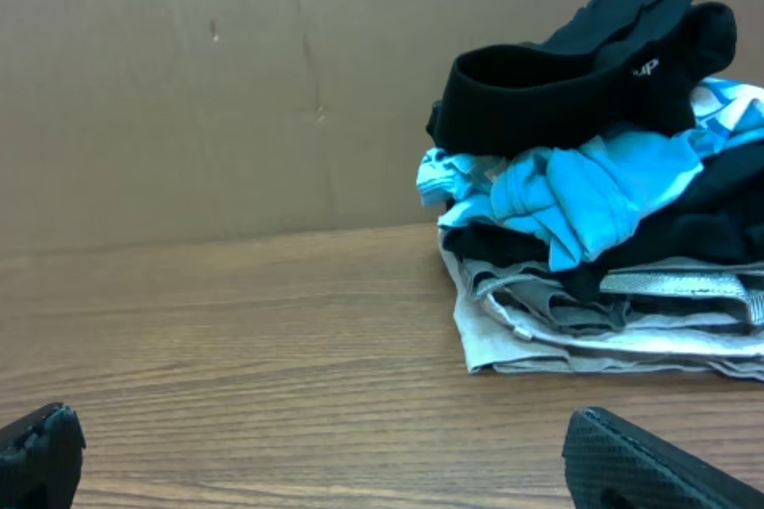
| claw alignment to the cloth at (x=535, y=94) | 11.9 centimetres to the right, 2.7 centimetres up |
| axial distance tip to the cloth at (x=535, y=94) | 23.0 centimetres |
